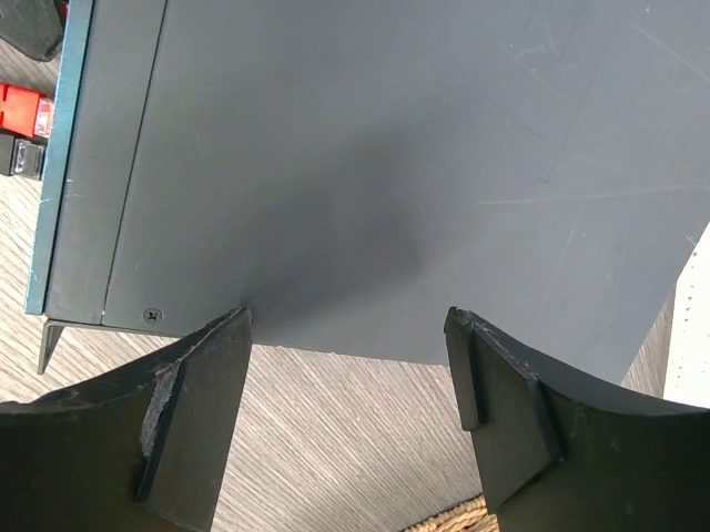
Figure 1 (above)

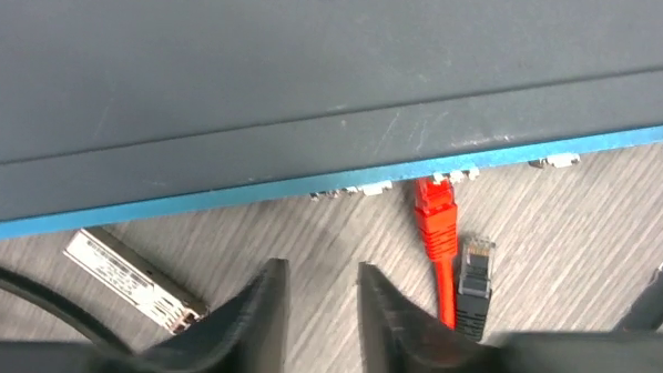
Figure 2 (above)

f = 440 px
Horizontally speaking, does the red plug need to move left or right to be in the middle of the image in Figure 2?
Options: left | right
left

